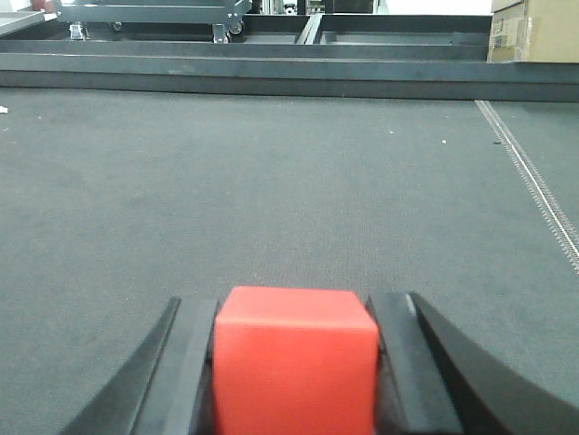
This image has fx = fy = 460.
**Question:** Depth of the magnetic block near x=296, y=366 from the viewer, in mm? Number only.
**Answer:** 94

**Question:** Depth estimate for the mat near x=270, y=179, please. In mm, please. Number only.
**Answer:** 723

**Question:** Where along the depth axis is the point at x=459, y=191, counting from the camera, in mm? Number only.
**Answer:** 681

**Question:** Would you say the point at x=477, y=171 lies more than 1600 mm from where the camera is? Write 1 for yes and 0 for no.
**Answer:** 0

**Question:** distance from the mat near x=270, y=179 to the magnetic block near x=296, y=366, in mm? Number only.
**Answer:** 636

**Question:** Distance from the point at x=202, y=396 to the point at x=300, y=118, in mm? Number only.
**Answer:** 867

